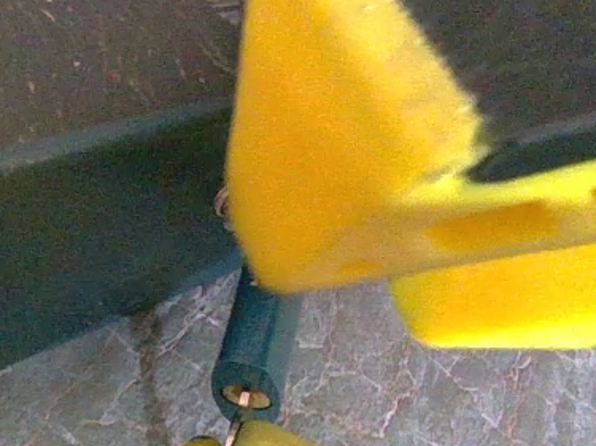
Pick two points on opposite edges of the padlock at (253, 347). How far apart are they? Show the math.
Physical span: about 1.0 cm
Endpoints: (223, 341), (289, 355)
Apparent span = sqrt((289 - 223)^2 + (355 - 341)^2) = 67 px
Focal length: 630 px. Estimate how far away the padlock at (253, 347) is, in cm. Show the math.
Distance = focal length * physical span / apparent span = 630 * 1.0 / 67 = 9.4 cm
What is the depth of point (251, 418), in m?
0.094
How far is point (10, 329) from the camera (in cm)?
10.7
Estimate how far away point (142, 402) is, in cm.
13.2
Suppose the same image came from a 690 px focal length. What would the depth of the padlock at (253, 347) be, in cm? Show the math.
Distance = focal length * physical span / apparent span = 690 * 1.0 / 67 = 10.3 cm
